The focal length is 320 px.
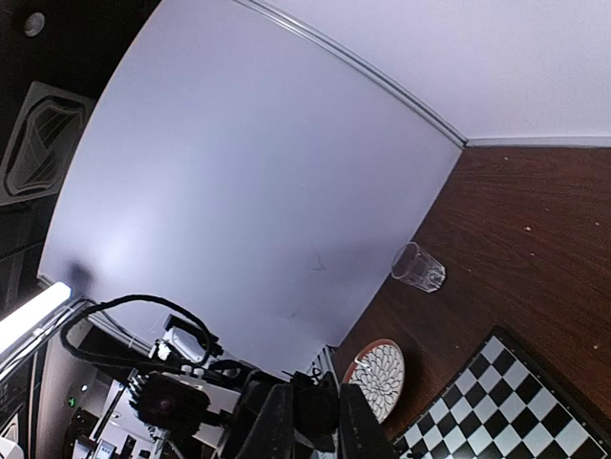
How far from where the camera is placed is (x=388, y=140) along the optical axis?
0.838 meters

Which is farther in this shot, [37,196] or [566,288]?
[37,196]

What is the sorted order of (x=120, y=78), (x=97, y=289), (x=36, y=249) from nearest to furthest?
(x=120, y=78), (x=97, y=289), (x=36, y=249)

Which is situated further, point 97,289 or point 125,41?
point 125,41

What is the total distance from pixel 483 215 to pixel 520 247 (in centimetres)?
14.8

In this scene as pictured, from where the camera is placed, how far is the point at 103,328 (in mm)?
829

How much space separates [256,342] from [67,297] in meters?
0.583

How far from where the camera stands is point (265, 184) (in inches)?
32.31

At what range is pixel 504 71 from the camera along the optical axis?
452mm

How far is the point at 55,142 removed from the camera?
75.01 inches

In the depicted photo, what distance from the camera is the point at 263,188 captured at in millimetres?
823

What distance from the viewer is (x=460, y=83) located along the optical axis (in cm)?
59.2

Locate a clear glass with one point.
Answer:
(417, 267)

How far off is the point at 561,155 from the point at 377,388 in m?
0.578

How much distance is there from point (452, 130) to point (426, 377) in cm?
65.0

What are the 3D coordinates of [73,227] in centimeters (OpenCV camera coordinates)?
(-68.8, 0.0, 76.6)

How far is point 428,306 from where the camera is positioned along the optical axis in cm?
62.1

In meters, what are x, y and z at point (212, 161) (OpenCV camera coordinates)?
(-0.250, -0.168, 0.791)
